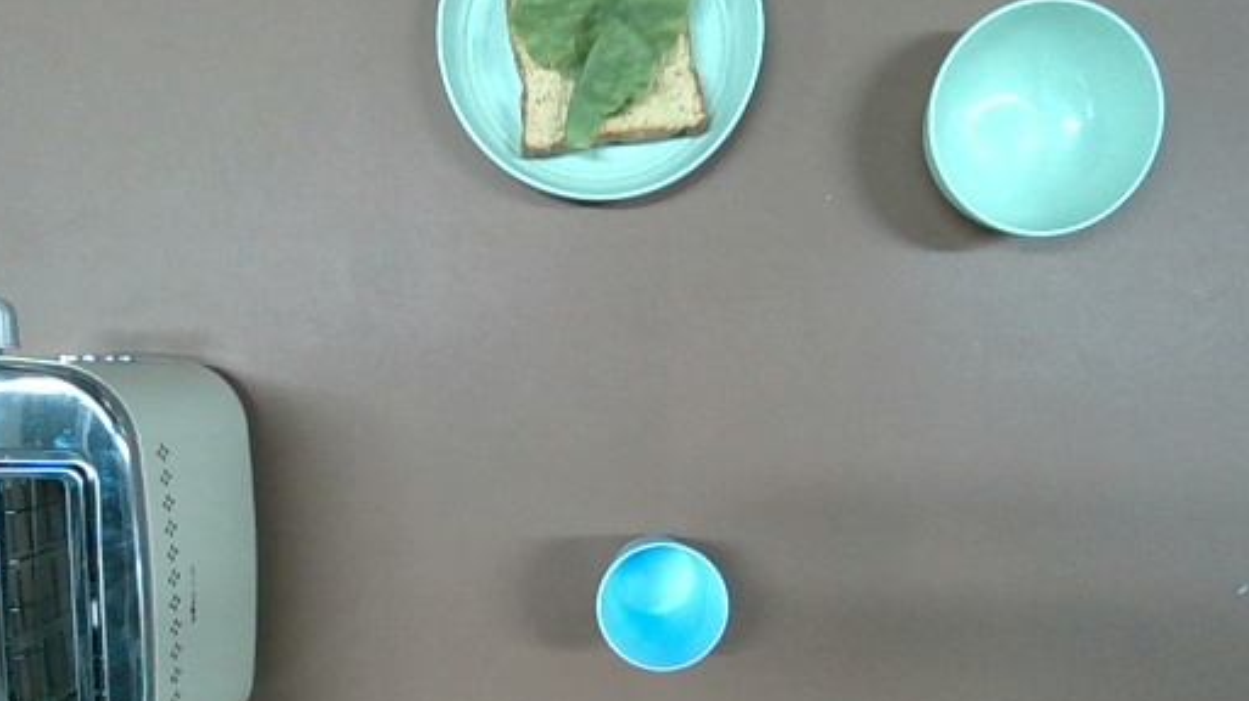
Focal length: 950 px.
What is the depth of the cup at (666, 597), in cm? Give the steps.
Physical span ≈ 8.7 cm
Edges: (633, 665), (692, 547)
Apparent span = √((692 - 633)² + (665 - 547)²) = 132 px
Depth = focal length · physical span / apparent span = 950 · 8.7 / 132 = 62.6 cm
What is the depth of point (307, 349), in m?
0.623
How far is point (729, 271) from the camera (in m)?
0.610
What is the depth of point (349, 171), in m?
0.609
